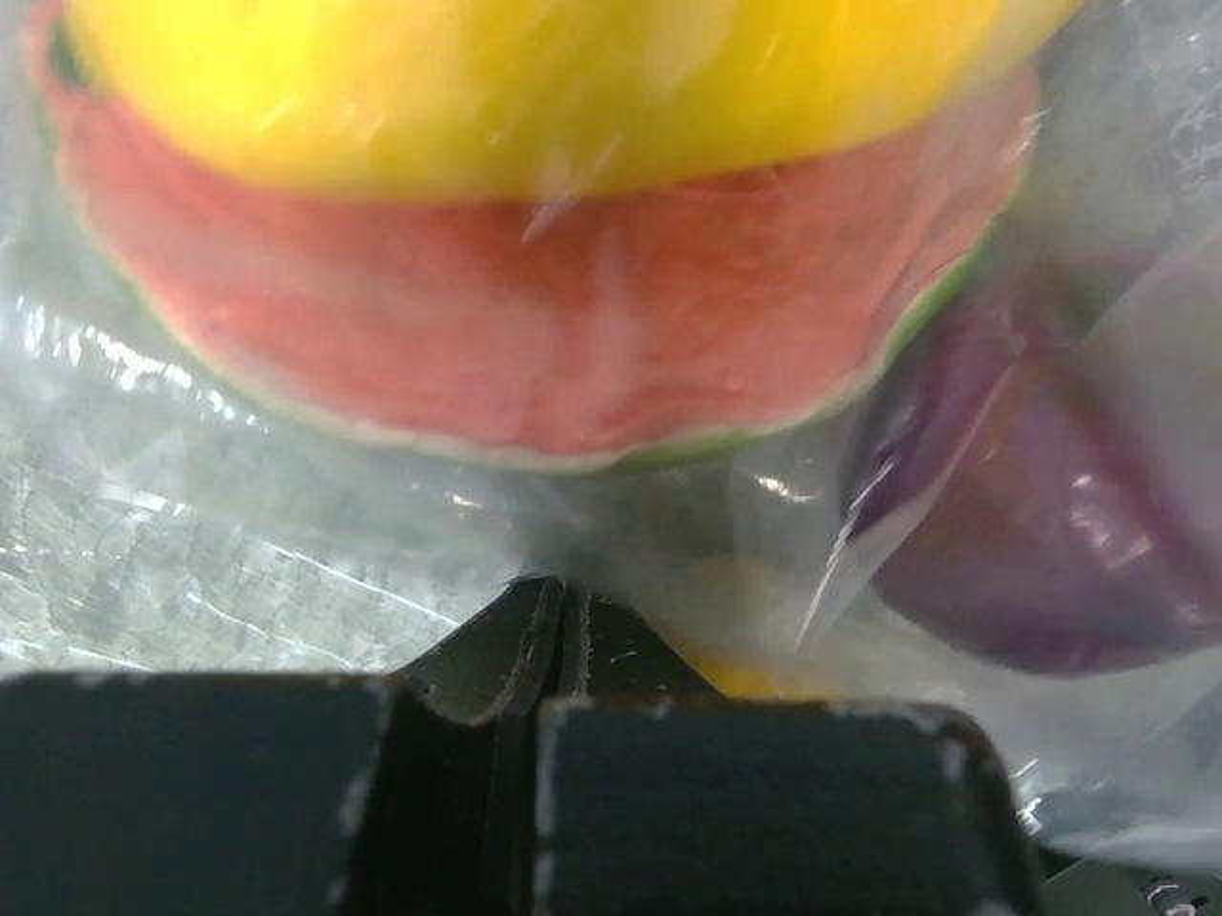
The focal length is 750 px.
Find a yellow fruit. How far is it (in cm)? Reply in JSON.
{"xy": [409, 100], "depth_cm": 10.3}
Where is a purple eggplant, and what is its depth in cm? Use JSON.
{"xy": [1054, 562], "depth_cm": 16.0}
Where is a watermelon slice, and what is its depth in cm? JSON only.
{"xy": [676, 323], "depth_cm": 11.8}
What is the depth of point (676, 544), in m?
0.157
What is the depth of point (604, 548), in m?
0.155
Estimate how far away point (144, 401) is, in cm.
14.1
